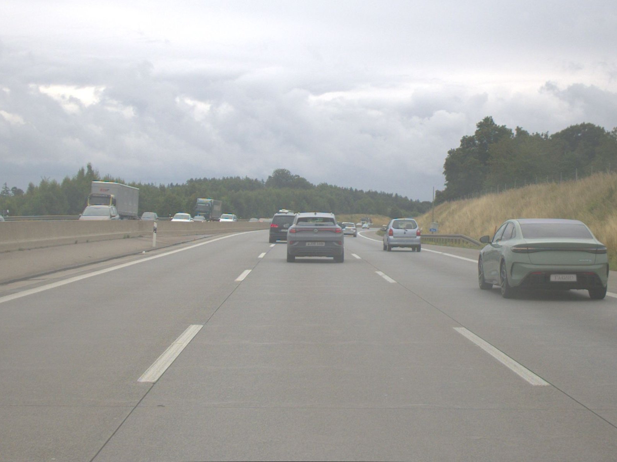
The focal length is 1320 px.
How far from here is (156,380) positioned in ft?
38.9

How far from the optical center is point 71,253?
40.8 metres

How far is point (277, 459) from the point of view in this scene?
27.0 feet

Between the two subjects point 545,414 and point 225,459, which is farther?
point 545,414

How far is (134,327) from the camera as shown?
17359 millimetres

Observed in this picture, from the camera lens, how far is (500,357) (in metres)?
14.1

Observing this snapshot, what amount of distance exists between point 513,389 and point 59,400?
389 cm

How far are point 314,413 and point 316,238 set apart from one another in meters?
30.0

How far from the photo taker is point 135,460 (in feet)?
26.6

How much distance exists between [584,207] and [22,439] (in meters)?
67.7

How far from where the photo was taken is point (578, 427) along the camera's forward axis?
377 inches

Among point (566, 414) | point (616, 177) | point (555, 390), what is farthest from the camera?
point (616, 177)

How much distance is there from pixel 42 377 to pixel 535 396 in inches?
174

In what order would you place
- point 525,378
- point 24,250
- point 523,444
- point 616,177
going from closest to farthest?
point 523,444 < point 525,378 < point 24,250 < point 616,177

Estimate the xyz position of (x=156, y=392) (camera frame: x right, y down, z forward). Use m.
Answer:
(-1.28, 1.35, 11.12)

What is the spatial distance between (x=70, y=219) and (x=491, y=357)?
115ft

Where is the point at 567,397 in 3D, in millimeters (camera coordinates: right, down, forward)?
(2156, 1375, 11050)

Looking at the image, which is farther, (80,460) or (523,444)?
(523,444)

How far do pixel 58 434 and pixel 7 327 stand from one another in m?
8.40

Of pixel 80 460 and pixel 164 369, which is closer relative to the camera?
pixel 80 460

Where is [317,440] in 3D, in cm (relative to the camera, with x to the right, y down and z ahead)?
(6, 141, 893)

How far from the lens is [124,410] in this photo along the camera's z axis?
10068 mm

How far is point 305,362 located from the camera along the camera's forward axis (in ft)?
44.1
